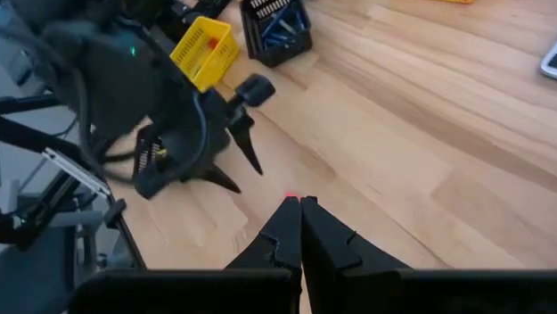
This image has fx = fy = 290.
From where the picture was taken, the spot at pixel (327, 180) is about 40.3 cm away.
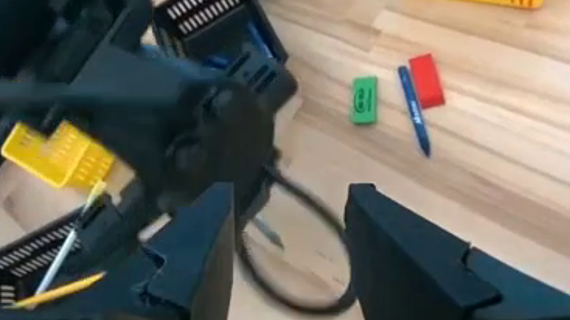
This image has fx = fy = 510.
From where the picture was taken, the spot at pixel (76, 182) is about 49.5 cm away.
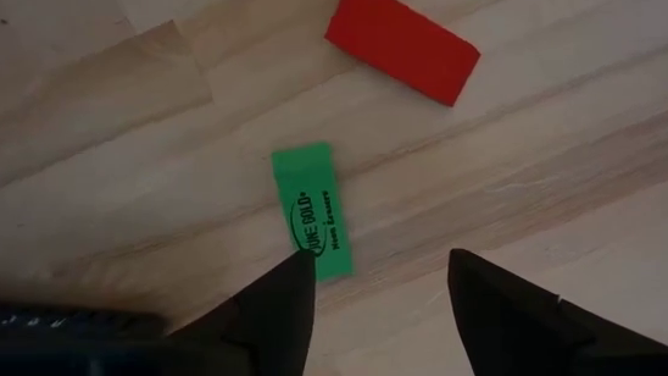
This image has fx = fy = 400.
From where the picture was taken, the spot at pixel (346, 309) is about 15.8 cm away.
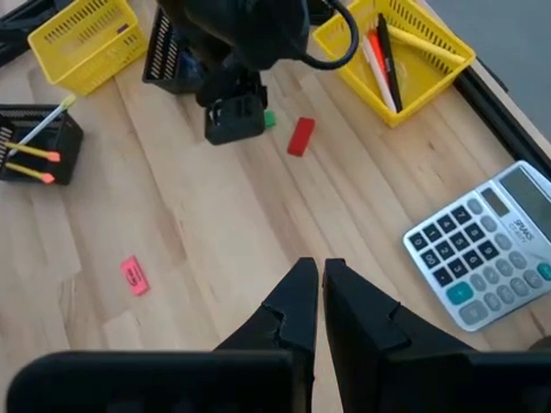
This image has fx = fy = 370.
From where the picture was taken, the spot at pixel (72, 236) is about 51.4 cm away.
